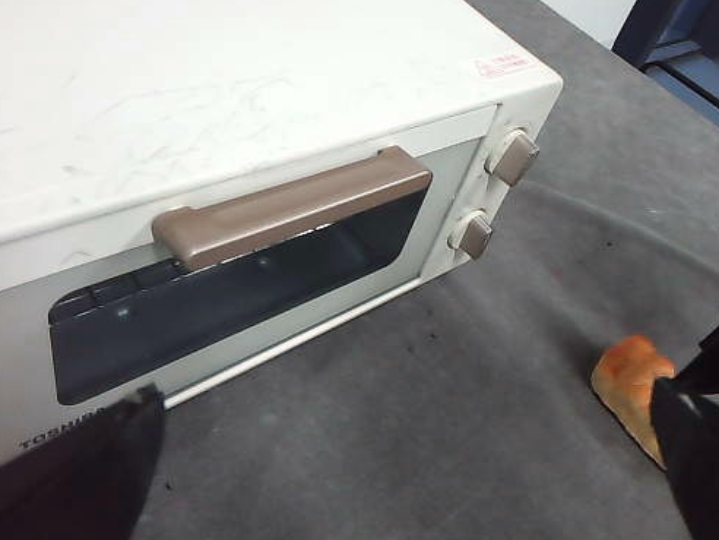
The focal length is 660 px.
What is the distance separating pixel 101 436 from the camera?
0.105 m

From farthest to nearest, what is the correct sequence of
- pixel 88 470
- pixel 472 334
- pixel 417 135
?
pixel 472 334 → pixel 417 135 → pixel 88 470

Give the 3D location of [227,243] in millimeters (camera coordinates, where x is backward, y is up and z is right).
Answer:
(-263, 10, -51)

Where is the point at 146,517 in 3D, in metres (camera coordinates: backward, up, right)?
(-0.381, -0.135, -0.115)

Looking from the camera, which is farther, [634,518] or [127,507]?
[634,518]

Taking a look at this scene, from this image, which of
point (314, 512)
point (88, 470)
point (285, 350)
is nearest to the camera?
point (88, 470)

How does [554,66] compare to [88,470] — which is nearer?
[88,470]

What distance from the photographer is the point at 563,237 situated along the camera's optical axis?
2.078 feet

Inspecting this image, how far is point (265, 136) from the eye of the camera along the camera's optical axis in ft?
0.979

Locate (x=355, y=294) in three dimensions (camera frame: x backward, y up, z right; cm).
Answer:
(-45.3, -1.7, -0.2)

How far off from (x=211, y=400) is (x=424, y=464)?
144mm

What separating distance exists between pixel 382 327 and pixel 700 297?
13.11 inches

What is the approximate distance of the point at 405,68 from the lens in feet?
1.212

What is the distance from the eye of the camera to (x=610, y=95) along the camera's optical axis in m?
0.863

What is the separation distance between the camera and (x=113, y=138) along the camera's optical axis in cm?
27.4

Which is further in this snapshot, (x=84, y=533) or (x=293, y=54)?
(x=293, y=54)

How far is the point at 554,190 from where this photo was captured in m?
0.684

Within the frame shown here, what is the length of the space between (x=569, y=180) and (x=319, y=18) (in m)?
0.409

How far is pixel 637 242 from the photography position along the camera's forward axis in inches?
25.96

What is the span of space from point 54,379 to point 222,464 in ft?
0.439

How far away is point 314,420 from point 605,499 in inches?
8.10

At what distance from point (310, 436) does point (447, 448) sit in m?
0.093

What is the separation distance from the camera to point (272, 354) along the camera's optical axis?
43.9 cm
